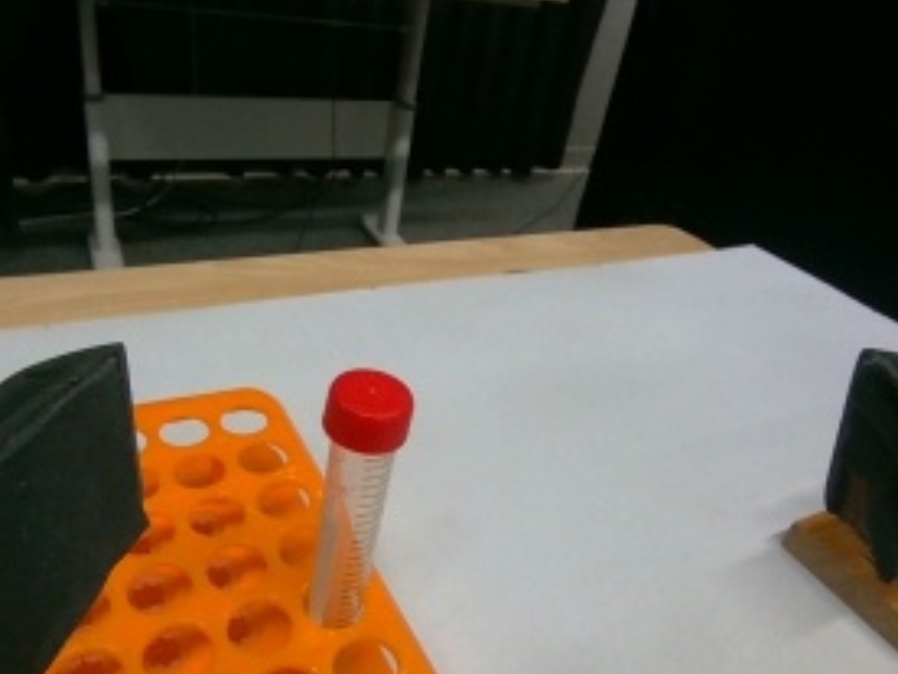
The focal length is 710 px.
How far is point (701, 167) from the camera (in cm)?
134.5
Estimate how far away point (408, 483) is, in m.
0.325
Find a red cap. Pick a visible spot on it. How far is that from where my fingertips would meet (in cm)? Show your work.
Where the fingertips would meet: pixel (476, 393), depth ≈ 11.4 cm
Red cap: pixel (366, 421), depth ≈ 16.4 cm
Forward = object depth - fingertip depth = 16.4 - 11.4 = 5.0 cm
Right of the fingertips ≈ -2.1 cm
Down from the fingertips ≈ 1.0 cm
Distance = sqrt(forward^2 + right^2 + down^2) = sqrt(5.0^2 + (-2.1)^2 + 1.0^2) = 5.5 cm
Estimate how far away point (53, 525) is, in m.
0.074
